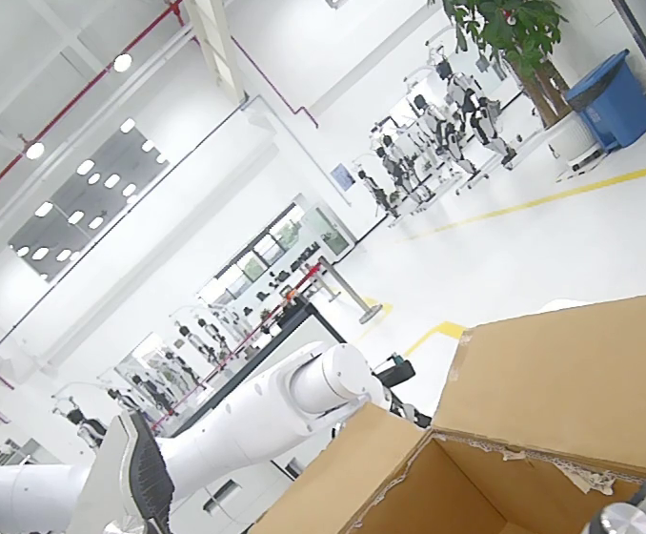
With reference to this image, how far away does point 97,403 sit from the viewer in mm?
6174

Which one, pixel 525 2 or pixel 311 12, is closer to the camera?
pixel 525 2

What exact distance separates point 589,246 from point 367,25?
4.94 meters

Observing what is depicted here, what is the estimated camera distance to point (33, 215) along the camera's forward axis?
6.38m

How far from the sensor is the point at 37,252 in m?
6.47

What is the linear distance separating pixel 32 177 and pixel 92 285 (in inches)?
55.57

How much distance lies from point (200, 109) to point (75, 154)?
158.6 cm

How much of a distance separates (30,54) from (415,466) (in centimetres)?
587.5

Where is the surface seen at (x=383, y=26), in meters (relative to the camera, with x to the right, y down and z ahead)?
(0.778, -2.999, 6.350)

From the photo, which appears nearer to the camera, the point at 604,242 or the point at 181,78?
the point at 604,242

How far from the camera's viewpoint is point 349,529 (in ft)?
1.42

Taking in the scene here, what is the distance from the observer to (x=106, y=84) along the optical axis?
6112 millimetres

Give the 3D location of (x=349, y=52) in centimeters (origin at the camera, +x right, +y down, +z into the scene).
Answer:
(34.6, -266.1, 637.2)

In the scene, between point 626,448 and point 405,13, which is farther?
point 405,13

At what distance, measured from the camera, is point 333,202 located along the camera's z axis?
20.760 ft

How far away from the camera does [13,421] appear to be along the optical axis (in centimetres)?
631.7

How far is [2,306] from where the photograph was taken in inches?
254.68

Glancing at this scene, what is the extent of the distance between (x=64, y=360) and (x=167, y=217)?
7.716ft

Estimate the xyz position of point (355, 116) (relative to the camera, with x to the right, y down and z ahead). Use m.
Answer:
(0.429, -1.864, 6.304)

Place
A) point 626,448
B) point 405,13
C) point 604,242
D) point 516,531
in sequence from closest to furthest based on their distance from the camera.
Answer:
1. point 626,448
2. point 516,531
3. point 604,242
4. point 405,13

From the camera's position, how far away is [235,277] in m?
6.07

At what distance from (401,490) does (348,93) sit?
630.8 cm

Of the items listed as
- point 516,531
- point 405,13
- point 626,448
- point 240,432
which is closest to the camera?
point 626,448
